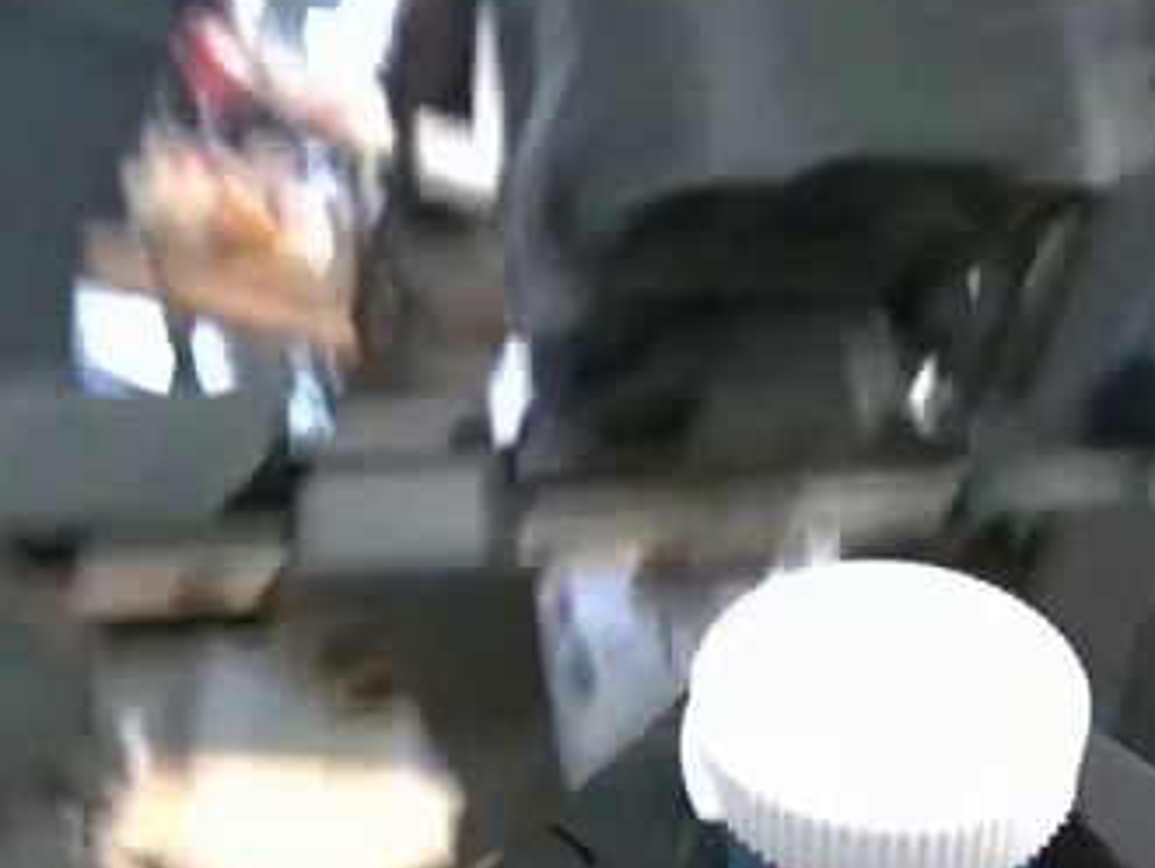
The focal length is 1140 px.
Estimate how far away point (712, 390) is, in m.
0.145
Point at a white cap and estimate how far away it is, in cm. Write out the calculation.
Pixel: (887, 715)
Opposite edges: (690, 698), (1080, 763)
Size in the image = √((1080 - 690)² + (763 - 698)²) = 395 px
True size ≈ 2.5 cm
Distance from the camera = focal length × true size / size in the image = 1140 × 2.5 / 395 = 7.2 cm
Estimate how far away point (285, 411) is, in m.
0.127
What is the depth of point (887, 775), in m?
0.069
